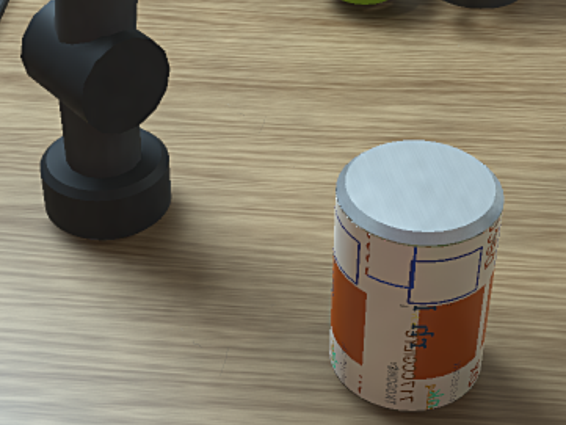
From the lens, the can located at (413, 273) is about 52.9 cm away.
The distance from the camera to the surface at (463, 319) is 55.3 cm.
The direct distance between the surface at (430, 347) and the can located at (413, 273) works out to 4.5 cm.
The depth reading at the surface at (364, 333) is 56.2 cm.
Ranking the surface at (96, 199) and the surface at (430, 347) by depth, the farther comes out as the surface at (96, 199).
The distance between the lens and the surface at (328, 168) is 73.6 cm.
